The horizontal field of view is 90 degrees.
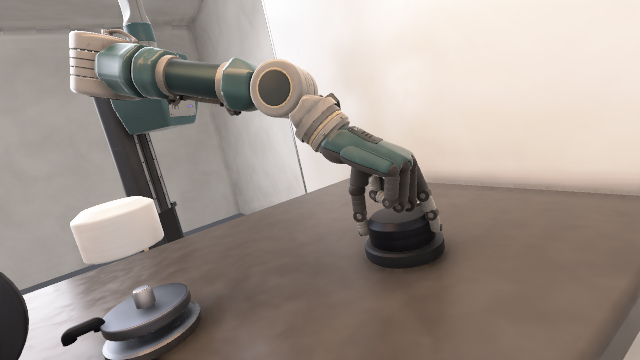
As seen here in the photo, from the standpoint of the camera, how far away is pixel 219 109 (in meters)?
4.16

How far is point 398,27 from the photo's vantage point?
698mm

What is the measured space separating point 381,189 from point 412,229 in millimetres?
61

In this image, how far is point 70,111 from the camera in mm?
3565

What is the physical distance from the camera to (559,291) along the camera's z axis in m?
0.29

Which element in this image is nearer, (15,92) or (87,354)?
(87,354)

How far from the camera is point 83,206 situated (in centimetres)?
366.7

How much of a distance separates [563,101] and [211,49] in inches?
155.40

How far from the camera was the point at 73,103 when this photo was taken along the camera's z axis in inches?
140.78

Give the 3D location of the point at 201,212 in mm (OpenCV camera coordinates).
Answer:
(-1614, 443, 4381)

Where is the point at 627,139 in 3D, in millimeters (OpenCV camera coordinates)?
(425, -56, 445)

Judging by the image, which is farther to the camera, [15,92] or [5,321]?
[15,92]

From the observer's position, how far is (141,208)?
0.32m

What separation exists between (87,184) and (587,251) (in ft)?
14.60

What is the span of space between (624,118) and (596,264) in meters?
0.26

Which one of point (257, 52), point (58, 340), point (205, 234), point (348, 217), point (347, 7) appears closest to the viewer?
point (58, 340)

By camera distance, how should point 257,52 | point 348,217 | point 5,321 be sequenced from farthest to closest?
point 257,52 → point 348,217 → point 5,321

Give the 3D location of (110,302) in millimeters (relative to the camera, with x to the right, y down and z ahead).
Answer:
(-306, 179, 470)

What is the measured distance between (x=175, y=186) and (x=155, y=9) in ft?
6.77

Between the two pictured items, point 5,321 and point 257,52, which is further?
point 257,52

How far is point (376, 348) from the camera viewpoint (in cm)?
27.0

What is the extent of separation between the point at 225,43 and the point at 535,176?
346.7 centimetres

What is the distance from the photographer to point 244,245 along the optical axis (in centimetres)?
58.6
